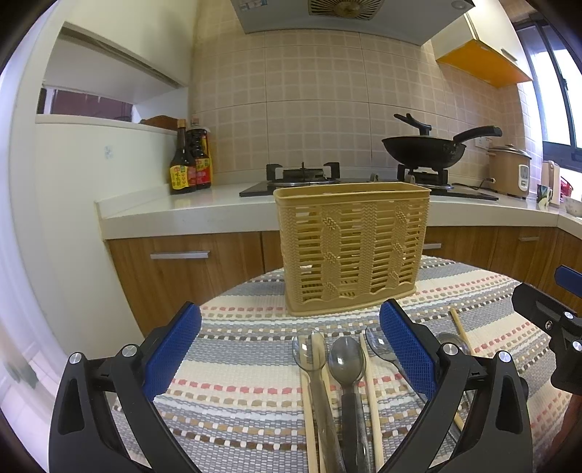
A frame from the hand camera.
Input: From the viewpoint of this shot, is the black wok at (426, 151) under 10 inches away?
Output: No
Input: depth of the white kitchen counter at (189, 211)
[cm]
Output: That's 37.7 centimeters.
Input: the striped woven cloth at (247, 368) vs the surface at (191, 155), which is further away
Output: The surface at (191, 155) is more distant.
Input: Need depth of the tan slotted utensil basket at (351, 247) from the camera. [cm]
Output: Looks like 23.7 centimeters.
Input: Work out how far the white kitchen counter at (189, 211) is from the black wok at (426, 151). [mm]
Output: Roughly 649 millimeters in a straight line.
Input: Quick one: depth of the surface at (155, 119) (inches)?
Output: Its depth is about 25.3 inches.
